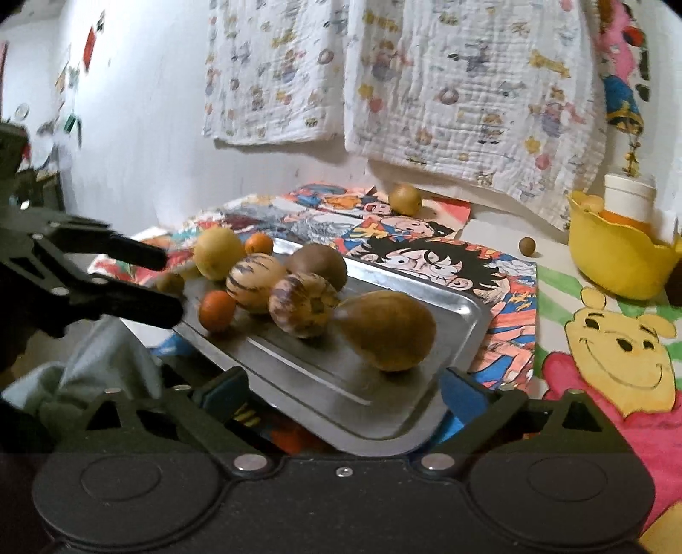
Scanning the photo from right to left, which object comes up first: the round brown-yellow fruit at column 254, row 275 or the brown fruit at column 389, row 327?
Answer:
the brown fruit
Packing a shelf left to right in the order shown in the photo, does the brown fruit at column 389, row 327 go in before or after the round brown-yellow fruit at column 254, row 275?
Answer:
after
